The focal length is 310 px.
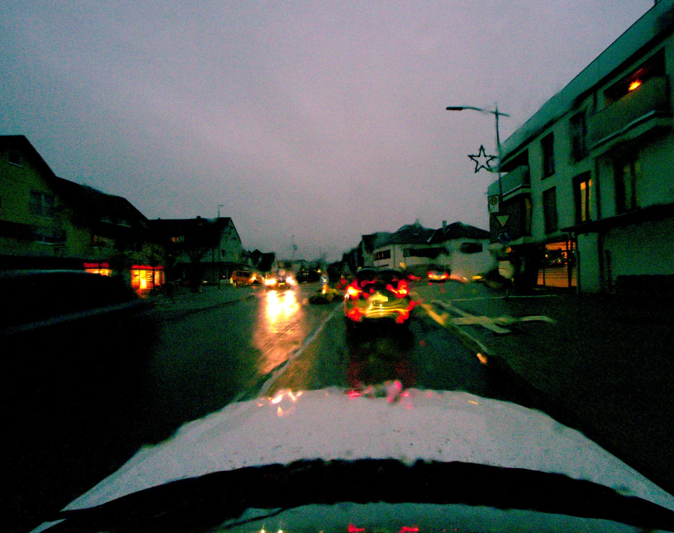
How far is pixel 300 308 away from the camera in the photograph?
43.5 ft

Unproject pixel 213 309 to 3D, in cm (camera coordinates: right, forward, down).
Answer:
(-487, 1290, 172)

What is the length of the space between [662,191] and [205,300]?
19843mm

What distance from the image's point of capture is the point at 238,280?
138 ft

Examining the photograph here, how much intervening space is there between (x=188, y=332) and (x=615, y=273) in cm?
1637

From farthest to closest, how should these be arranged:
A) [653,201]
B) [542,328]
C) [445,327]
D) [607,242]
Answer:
[607,242]
[653,201]
[445,327]
[542,328]

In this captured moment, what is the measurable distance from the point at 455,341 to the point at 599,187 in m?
12.3

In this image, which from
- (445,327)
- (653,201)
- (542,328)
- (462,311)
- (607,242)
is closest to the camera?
(542,328)

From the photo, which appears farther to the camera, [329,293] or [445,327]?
[329,293]

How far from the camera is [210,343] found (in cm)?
695

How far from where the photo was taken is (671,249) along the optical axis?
10084mm

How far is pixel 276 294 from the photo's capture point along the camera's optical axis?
28537 millimetres

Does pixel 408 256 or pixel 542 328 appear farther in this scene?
pixel 408 256

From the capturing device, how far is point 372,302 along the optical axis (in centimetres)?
779

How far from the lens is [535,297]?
12.3 metres

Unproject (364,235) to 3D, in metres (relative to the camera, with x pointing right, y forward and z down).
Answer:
(0.70, 7.76, -0.74)

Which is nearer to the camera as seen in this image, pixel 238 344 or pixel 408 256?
pixel 238 344

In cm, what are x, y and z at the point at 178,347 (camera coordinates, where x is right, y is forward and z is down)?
(-314, 654, 161)

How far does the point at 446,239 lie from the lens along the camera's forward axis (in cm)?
5367

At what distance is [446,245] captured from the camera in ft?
177

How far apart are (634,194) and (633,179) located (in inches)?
23.0

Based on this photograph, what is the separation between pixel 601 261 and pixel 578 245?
176 cm

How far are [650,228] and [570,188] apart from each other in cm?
503
